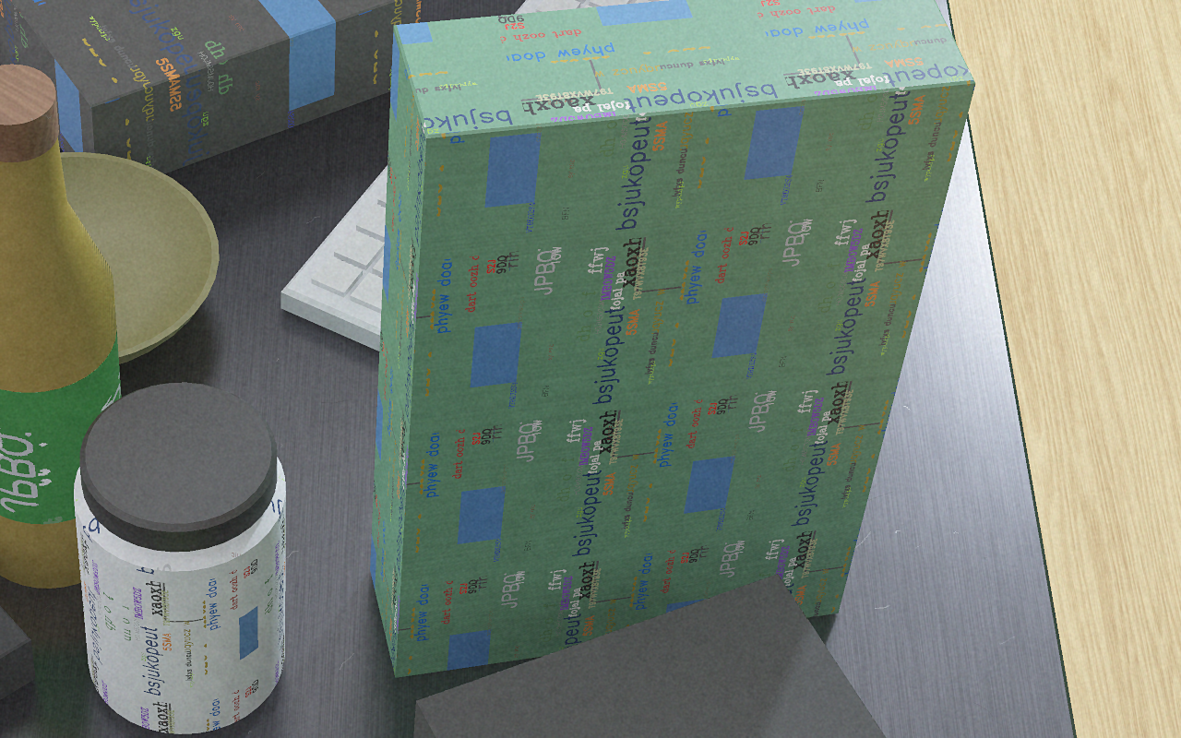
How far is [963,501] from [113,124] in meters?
0.399

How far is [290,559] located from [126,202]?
198 mm

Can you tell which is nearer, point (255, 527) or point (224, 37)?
point (255, 527)

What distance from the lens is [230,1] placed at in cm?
119.4

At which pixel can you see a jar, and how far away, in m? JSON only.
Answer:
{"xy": [182, 556], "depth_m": 0.917}

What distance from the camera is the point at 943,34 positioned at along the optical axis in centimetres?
86.7

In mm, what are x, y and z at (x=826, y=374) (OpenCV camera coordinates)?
(84, 2, 947)

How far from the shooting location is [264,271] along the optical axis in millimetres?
1161

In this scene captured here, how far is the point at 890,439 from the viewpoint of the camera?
1127 millimetres

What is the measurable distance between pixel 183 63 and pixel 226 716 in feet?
1.044

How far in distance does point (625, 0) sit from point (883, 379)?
380mm

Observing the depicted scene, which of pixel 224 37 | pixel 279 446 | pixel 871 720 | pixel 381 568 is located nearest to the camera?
pixel 871 720

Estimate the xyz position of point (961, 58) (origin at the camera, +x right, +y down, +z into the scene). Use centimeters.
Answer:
(12.0, -10.0, 86.0)

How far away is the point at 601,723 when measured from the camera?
0.898 metres

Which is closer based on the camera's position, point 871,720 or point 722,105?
point 722,105

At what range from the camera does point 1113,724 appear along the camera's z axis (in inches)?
81.39

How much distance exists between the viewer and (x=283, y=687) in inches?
39.97

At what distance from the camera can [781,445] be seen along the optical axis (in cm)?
97.1
